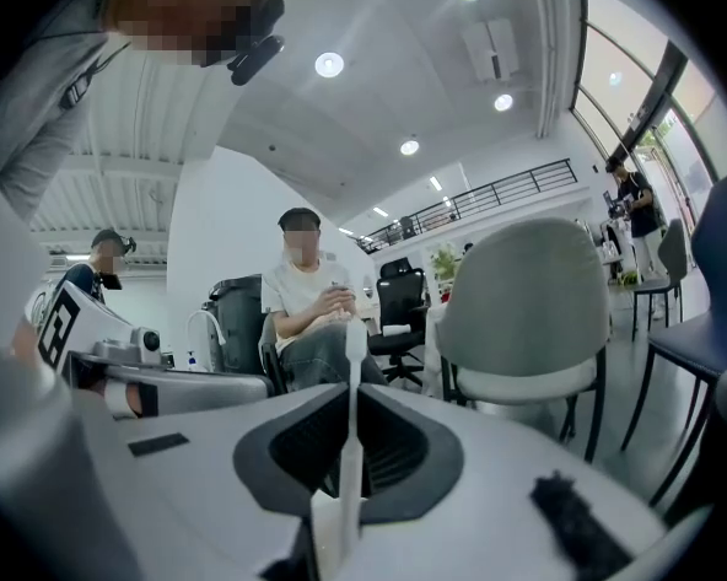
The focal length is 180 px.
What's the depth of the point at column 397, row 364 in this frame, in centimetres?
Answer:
About 145.7 centimetres
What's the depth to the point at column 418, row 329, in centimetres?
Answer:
About 148.9 centimetres
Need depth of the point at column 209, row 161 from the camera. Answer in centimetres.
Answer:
About 125.2 centimetres
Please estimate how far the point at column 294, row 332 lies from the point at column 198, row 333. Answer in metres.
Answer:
About 1.050 metres
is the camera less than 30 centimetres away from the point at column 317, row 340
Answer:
No
